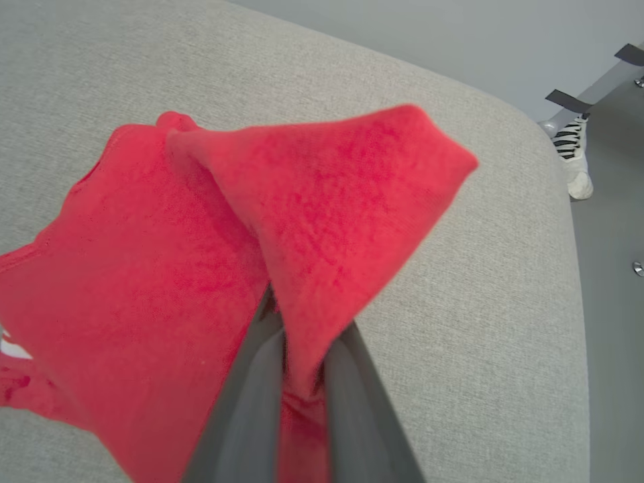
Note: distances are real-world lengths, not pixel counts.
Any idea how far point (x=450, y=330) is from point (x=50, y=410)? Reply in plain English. It's about 26.0 cm.
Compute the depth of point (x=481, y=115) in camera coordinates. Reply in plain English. Approximately 36.0 cm.
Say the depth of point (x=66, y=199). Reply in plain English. 19.1 cm, roughly.
